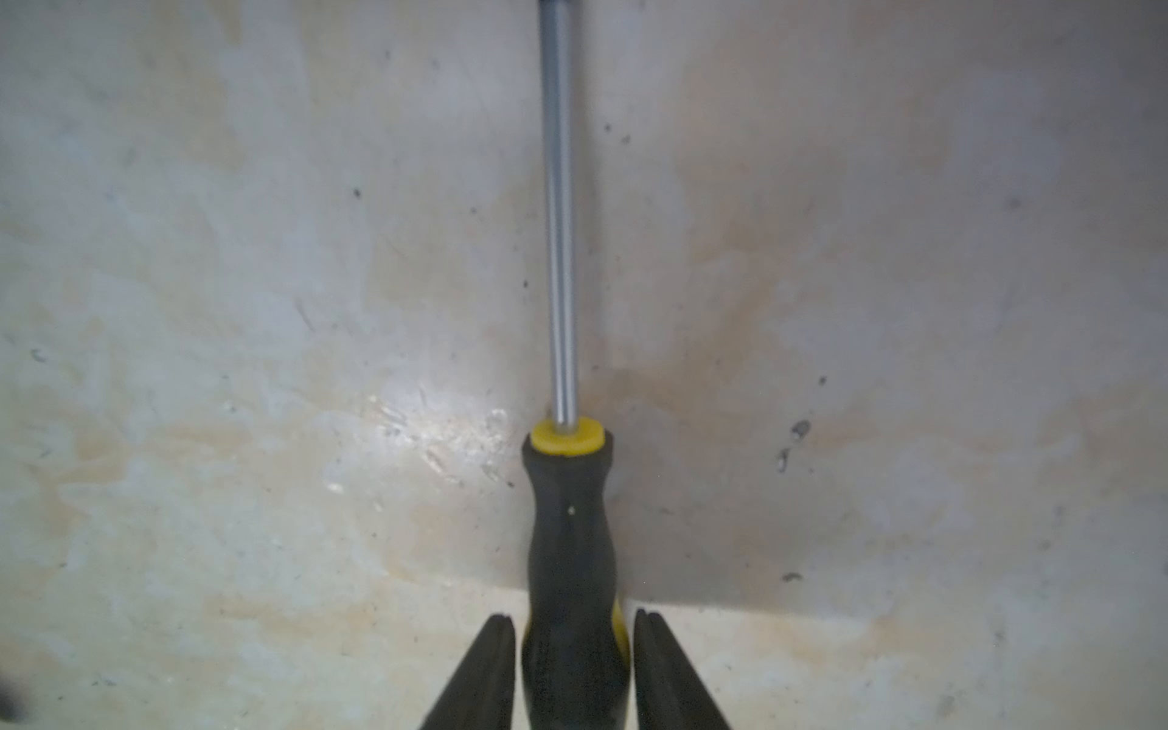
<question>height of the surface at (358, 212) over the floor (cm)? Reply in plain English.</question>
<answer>It's 0.0 centimeters up.</answer>
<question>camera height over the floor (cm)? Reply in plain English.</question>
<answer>It's 7.9 centimeters up.</answer>
